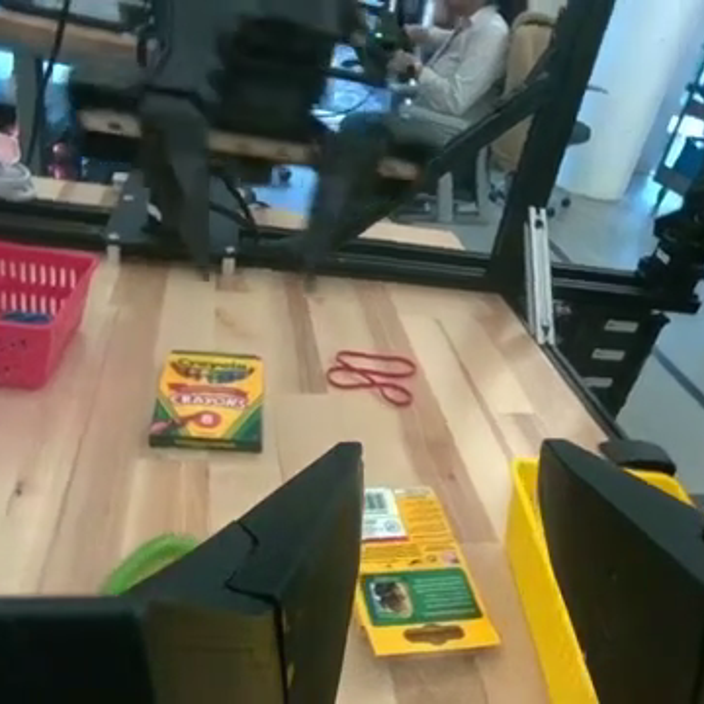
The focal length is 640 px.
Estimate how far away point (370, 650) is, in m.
0.315
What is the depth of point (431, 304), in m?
0.676
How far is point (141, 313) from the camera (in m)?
0.534
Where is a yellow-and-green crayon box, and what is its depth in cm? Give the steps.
Location: (208, 407)
Endpoints: (157, 398), (262, 403)
Size in the image = sqrt((262 - 157)^2 + (403 - 398)^2) = 105 px
Real size ≈ 7.1 cm
Depth = focal length * real size / size in the image = 640 * 7.1 / 105 = 43.3 cm
